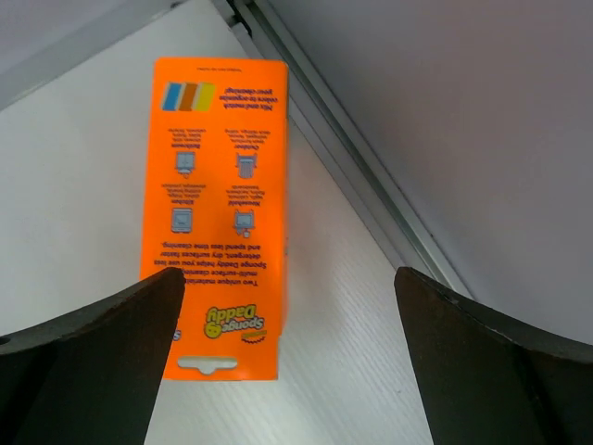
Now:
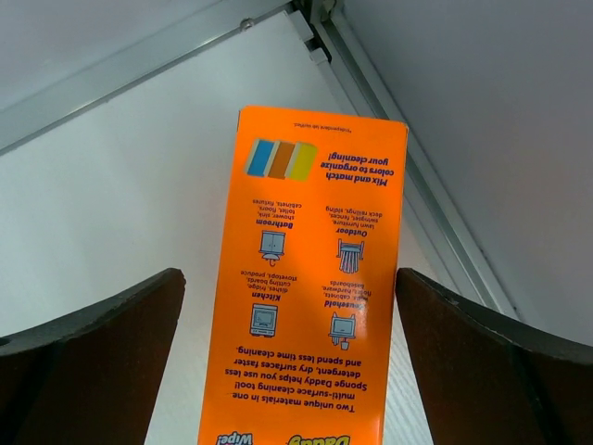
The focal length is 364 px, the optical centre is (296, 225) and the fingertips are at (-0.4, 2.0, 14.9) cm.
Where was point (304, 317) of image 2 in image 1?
[213, 215]
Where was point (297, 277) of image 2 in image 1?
[206, 185]
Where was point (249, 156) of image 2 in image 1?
[163, 96]
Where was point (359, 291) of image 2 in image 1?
[255, 191]
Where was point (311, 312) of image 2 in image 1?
[218, 211]
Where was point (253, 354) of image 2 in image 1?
[175, 247]
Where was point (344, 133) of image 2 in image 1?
[236, 72]
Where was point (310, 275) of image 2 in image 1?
[216, 183]
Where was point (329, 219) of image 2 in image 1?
[228, 138]
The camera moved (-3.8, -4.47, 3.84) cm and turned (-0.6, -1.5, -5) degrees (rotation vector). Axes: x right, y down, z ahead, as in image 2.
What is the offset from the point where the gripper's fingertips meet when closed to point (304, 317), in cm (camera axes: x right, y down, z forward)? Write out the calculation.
In image 1: (213, 215)
Lens distortion: small
Without the rotation = (213, 215) rotated by (0.6, 1.5, 5) degrees = (224, 205)
Shift in y = 205 − 317 = -112 px
Pixels from centre = 205 − 225 = -20 px
Depth = (focal length × move down − pixels from centre × move ahead) / shift = (364 × (-4.47) − (-20) × 3.84) / (-112) = (-1627.08 − (-76.8)) / (-112) = -1550.28 / (-112) = 13.8 cm
Right of the camera = (x − centre x) × depth / focal length = (304 − 296) × 13.8 / 364 = 0.3 cm
Down from the camera = (y − centre y) × depth / focal length = (317 − 225) × 13.8 / 364 = 3.5 cm
Offset = (right, down, depth) − fingertips = (0.3, 3.5, 13.8) − (-0.4, 2.0, 14.9) = (0.7, 1.5, -1.1) cm
Between the fingers? yes
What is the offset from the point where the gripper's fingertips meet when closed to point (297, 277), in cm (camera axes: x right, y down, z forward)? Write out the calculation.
In image 1: (206, 185)
Lens distortion: small
Without the rotation = (206, 185) rotated by (0.6, 1.5, 5) degrees = (220, 174)
Shift in y = 174 − 277 = -103 px
Pixels from centre = 174 − 225 = -51 px
Depth = (focal length × move down − pixels from centre × move ahead) / shift = (364 × (-4.47) − (-51) × 3.84) / (-103) = (-1627.08 − (-195.84)) / (-103) = -1431.24 / (-103) = 13.9 cm
Right of the camera = (x − centre x) × depth / focal length = (297 − 296) × 13.9 / 364 = 0.0 cm
Down from the camera = (y − centre y) × depth / focal length = (277 − 225) × 13.9 / 364 = 2.0 cm
Offset = (right, down, depth) − fingertips = (0.0, 2.0, 13.9) − (-0.4, 2.0, 14.9) = (0.4, 0.0, -1.0) cm
Between the fingers? yes
